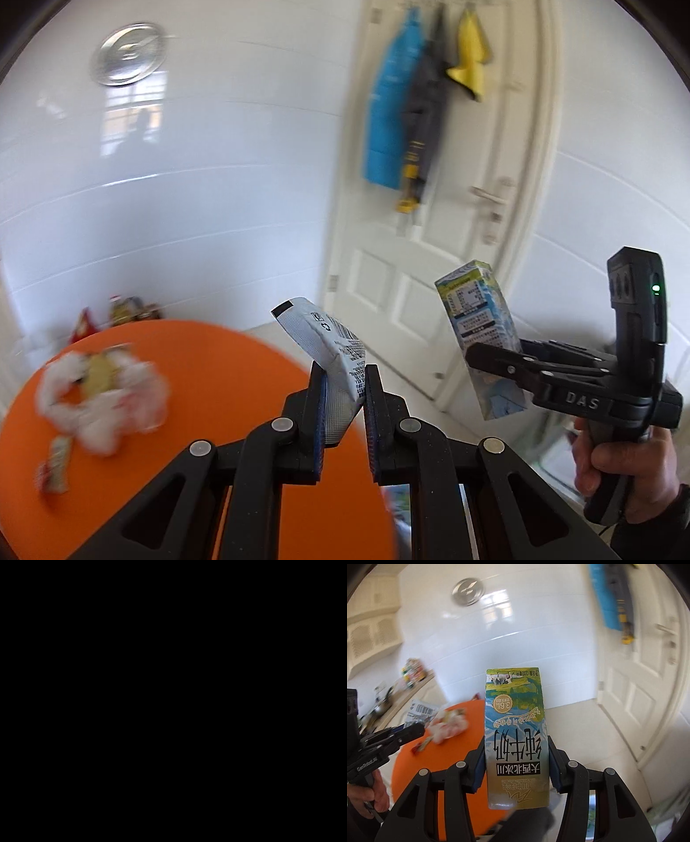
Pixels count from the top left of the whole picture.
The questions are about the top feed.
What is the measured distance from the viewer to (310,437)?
71mm

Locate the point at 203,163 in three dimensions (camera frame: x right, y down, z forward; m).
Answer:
(-0.540, -0.454, 0.891)

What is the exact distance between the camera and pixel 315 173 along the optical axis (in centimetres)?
117.5

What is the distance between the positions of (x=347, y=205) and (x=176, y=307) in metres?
0.963

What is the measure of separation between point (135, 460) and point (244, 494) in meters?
0.360

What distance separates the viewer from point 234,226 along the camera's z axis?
1.088m

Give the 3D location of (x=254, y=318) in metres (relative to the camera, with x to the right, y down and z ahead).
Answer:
(-0.467, 0.202, 1.365)

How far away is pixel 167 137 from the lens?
0.756m

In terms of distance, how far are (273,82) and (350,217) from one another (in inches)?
30.61

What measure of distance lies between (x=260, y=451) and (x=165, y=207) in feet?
3.661

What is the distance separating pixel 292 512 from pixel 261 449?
0.273m

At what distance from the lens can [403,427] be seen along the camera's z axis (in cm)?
7.3

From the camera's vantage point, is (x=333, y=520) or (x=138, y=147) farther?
(x=138, y=147)

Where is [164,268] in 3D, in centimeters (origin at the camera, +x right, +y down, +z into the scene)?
(-76.3, -5.4, 98.4)

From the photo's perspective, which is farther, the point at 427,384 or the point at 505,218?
the point at 427,384

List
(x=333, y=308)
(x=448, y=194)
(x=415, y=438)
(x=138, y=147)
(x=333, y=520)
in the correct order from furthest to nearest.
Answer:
(x=333, y=308), (x=448, y=194), (x=138, y=147), (x=333, y=520), (x=415, y=438)

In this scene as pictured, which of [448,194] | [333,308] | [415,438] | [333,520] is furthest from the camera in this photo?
[333,308]

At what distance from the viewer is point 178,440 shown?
27.0 cm

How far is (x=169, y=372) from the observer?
14.40 inches

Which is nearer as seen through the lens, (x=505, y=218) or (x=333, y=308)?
(x=505, y=218)

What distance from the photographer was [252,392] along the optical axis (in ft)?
1.218

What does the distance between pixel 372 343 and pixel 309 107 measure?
125.0cm

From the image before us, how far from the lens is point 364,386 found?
0.103 meters
